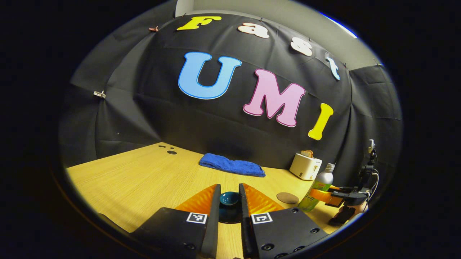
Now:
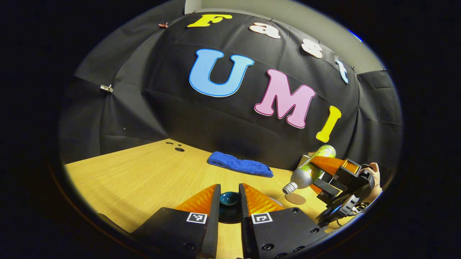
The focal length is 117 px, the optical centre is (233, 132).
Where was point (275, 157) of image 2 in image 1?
[266, 157]
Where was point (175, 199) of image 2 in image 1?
[165, 200]
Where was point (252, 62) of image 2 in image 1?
[240, 62]
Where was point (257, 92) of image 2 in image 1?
[245, 93]
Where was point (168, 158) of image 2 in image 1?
[160, 161]
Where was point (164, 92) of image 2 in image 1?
[155, 97]
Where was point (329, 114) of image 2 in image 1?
[321, 111]
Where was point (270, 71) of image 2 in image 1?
[258, 71]
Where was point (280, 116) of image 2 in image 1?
[270, 116]
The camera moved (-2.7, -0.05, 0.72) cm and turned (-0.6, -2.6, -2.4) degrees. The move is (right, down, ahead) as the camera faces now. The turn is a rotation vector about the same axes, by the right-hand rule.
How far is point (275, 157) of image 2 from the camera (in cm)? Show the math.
Same point in image 1: (266, 157)
Lens distortion: too large to triangulate
Depth by eye ≈ 74.8 cm
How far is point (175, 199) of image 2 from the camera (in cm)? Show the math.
Same point in image 1: (165, 200)
Lens distortion: too large to triangulate
Depth by eye ≈ 20.2 cm
